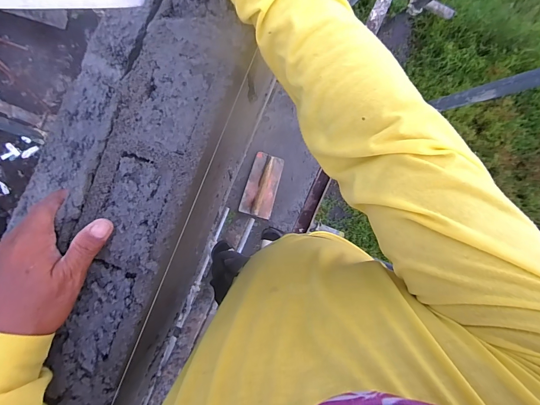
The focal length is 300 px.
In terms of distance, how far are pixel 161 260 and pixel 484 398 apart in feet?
0.919

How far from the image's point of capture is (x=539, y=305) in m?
0.177

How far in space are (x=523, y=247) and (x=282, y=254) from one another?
11.32 inches

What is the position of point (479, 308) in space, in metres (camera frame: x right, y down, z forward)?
(0.134, 0.068, 0.190)

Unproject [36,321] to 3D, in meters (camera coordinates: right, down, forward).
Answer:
(-0.202, 0.103, 0.257)

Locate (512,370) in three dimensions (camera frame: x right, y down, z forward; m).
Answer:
(0.136, 0.094, 0.166)

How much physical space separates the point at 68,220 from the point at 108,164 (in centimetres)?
6.9

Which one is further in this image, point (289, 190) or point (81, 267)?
point (289, 190)

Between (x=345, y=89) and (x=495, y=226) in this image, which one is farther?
(x=345, y=89)

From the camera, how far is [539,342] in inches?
6.57

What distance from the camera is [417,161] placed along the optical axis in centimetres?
23.1

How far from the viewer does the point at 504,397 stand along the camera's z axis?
16.1 centimetres

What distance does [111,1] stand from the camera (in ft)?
1.093

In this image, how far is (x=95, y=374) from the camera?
30.2cm

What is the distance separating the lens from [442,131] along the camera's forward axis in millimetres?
240

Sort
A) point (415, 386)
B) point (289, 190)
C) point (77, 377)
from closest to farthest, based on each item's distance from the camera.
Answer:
point (415, 386)
point (77, 377)
point (289, 190)

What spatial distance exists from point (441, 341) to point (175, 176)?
0.266 meters

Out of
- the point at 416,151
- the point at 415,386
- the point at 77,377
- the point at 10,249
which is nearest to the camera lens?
the point at 415,386

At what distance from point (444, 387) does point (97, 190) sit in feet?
1.091

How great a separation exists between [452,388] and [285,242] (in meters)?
0.324

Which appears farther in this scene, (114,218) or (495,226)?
(114,218)

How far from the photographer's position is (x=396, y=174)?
24.1cm

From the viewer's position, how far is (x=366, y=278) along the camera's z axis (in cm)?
28.8
